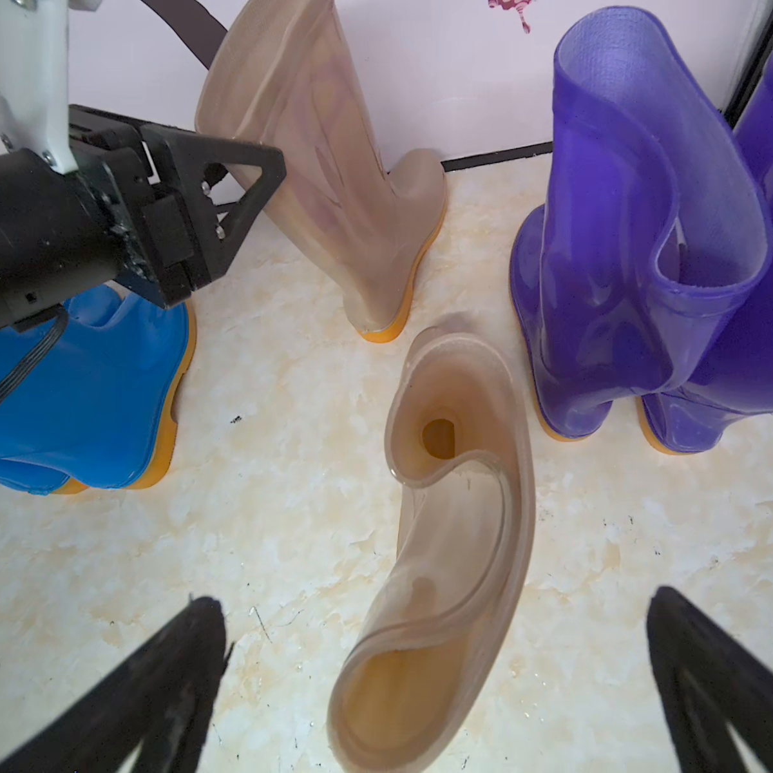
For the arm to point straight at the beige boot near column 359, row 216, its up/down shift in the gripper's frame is 3.3 cm up.
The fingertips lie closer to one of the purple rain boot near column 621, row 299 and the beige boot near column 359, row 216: the purple rain boot.
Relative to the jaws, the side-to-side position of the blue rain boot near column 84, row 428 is 31.1 cm left.
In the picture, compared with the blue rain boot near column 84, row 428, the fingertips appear lower.
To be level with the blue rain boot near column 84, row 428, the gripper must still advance 25.5 cm.
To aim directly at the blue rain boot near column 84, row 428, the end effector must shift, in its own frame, down.
